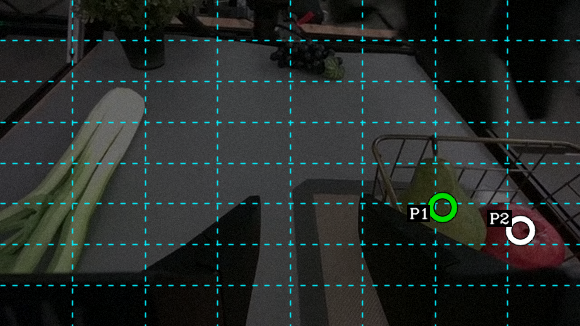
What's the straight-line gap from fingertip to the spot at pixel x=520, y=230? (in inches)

10

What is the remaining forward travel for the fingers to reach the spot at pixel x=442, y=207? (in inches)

5

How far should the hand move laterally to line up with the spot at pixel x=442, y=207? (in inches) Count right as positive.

5

